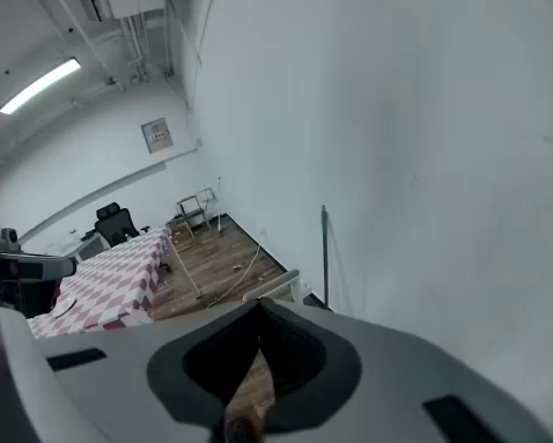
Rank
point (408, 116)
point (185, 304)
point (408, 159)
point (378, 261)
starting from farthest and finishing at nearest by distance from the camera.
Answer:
1. point (185, 304)
2. point (378, 261)
3. point (408, 159)
4. point (408, 116)

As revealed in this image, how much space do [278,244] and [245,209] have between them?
2.000 feet

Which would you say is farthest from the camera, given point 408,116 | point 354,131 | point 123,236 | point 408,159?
point 123,236

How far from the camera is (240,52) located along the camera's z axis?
0.661m

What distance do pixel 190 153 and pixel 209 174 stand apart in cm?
64.0

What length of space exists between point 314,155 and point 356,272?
19.17 inches

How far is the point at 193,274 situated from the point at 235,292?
66.1 centimetres

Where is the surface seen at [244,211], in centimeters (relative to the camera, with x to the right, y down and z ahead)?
(-33.7, -10.9, 182.8)

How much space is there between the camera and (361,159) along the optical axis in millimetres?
454

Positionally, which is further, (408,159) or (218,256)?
(218,256)

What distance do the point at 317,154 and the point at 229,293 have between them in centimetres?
134.7

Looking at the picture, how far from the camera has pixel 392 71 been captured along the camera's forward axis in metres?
0.264

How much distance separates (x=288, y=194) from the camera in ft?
2.970

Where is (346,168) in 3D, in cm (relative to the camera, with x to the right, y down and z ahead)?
(21.9, -16.3, 51.5)

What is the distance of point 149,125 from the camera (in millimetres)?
2323

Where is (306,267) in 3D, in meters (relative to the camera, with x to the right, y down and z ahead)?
(0.188, 0.293, 1.091)

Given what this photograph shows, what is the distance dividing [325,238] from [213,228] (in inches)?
95.40

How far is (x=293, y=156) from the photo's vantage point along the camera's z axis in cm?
72.4

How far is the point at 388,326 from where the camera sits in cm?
59.6

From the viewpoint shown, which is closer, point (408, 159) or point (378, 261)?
point (408, 159)

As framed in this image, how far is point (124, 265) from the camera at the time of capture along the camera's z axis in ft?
2.350

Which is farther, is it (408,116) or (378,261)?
(378,261)

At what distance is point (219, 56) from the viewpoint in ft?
2.746
